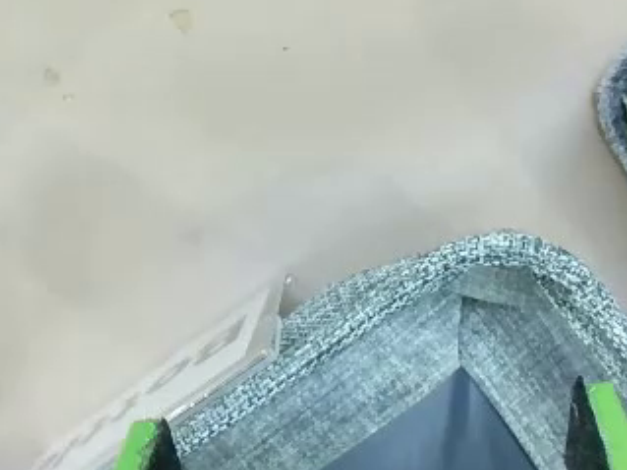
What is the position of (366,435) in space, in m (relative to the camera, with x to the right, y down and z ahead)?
(0.019, 0.067, 0.234)

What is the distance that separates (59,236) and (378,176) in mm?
126

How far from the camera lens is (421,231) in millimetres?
244

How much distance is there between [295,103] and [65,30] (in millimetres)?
105

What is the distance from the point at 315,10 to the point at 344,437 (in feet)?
0.504

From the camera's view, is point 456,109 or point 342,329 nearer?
point 342,329

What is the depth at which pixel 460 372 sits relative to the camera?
0.753ft

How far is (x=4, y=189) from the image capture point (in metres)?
0.276

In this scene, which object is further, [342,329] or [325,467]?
[325,467]

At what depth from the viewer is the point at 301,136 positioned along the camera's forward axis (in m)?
0.254

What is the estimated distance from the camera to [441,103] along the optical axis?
246mm

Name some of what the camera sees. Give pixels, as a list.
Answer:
- Bottle basket [472,280]

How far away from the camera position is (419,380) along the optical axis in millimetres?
231

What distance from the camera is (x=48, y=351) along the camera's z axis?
266 millimetres

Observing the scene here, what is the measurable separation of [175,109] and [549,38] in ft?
0.463

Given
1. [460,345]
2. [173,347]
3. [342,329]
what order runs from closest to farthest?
[342,329]
[460,345]
[173,347]

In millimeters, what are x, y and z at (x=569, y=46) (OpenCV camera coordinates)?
(93, -67, 239)

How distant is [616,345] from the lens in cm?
15.9
